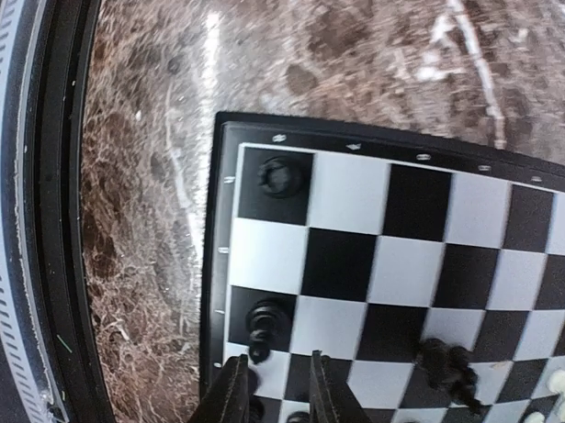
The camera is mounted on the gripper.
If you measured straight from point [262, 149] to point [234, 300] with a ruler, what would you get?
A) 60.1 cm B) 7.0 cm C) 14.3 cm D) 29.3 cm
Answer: B)
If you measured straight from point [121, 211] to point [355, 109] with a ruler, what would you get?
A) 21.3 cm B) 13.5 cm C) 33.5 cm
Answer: B)
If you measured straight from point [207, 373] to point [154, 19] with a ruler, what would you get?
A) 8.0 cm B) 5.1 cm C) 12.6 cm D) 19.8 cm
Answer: D)
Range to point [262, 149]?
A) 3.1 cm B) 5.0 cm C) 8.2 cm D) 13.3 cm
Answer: D)
